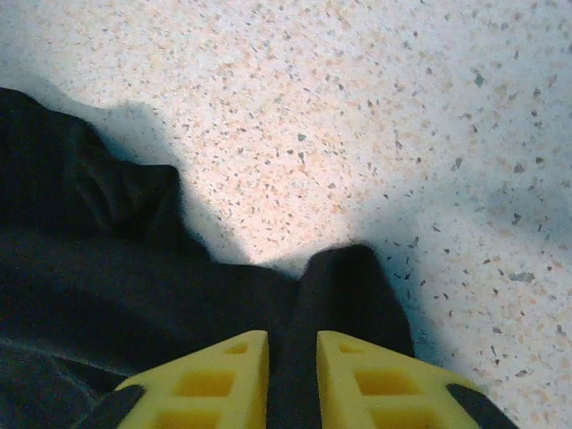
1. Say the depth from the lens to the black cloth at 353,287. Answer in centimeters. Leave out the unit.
14.3
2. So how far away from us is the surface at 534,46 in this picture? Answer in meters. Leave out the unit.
0.122
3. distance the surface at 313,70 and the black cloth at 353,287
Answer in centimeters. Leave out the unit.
10.4
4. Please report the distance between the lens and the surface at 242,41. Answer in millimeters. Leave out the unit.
192
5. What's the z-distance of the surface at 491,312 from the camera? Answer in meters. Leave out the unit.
0.127
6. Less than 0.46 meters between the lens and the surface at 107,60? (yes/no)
Yes
